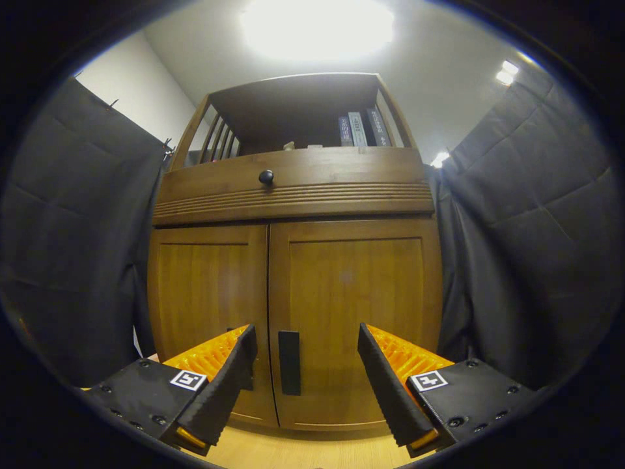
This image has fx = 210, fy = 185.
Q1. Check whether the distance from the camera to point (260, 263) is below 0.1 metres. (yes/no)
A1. no

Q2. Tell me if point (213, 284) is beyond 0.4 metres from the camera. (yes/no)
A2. no

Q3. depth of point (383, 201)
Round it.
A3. 0.31 metres

